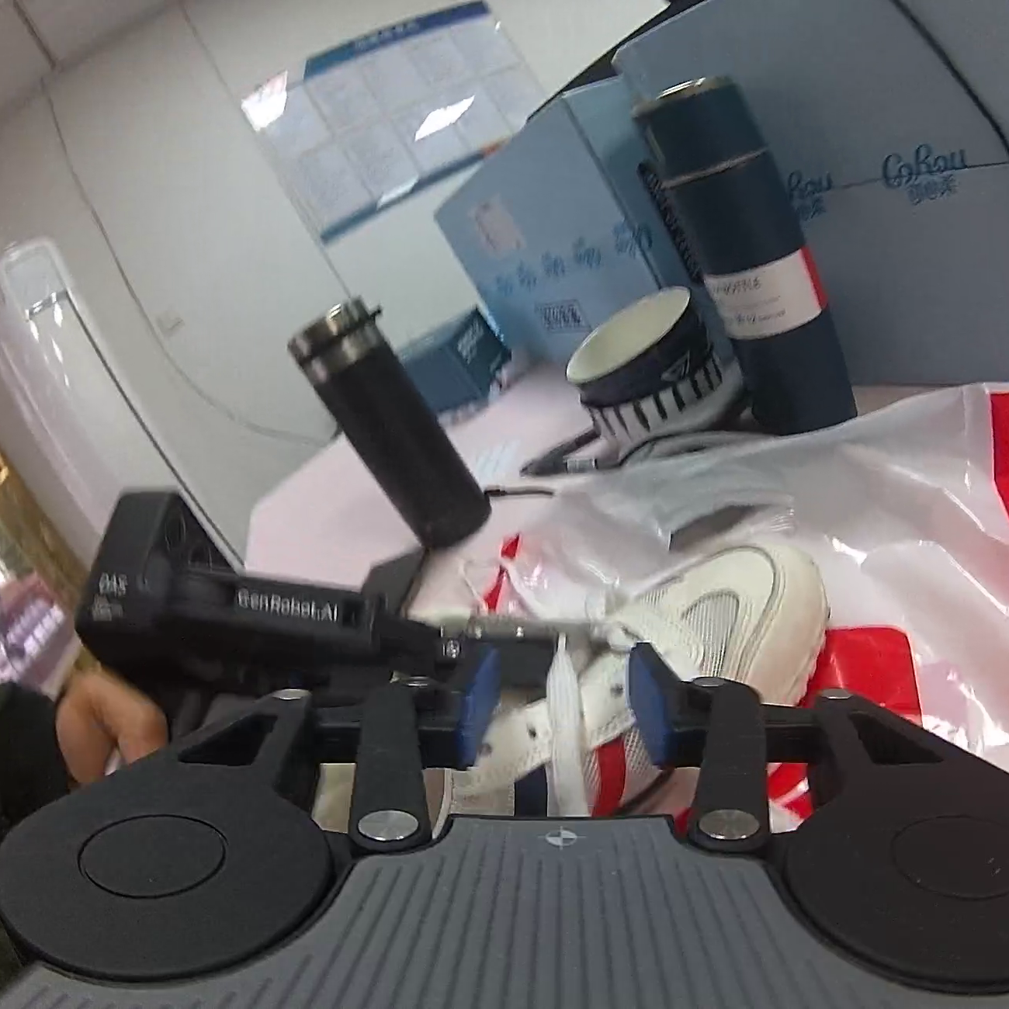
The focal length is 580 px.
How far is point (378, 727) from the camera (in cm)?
8.4
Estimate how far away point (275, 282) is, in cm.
182.7
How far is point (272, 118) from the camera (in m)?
1.640
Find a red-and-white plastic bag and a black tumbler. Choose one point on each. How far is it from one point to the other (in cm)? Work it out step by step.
Red-and-white plastic bag: pixel (978, 618), depth ≈ 17.7 cm
Black tumbler: pixel (344, 355), depth ≈ 39.8 cm
Gap in the image plane ≈ 35.6 cm
Depth gap = 39.8 − 17.7 = 22.1 cm
Straight-line distance = √(gap in the image plane² + depth gap²) = √(35.6² + 22.1²) = 41.9 cm
